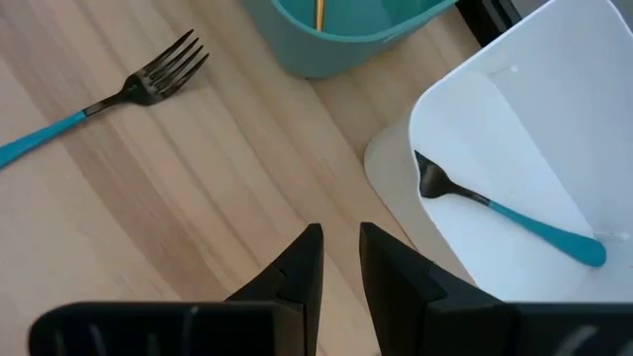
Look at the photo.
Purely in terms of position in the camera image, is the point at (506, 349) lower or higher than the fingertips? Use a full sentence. The point at (506, 349) is lower in the camera image.
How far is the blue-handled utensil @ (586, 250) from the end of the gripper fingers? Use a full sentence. The separation between the fingertips and the blue-handled utensil @ (586, 250) measures 232 mm.
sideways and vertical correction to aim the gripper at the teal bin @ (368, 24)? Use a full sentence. To point right at the teal bin @ (368, 24), I need to shift 27 mm to the right and 79 mm up.
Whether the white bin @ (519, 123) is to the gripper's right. yep
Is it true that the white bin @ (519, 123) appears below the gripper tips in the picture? Nope.
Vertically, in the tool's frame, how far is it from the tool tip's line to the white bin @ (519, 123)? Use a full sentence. Relative to where the jaws point in the wrist view, the white bin @ (519, 123) is 12 mm up.
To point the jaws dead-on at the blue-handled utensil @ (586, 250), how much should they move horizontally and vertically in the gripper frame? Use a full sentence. It's 192 mm to the right and 77 mm down in the gripper's frame.
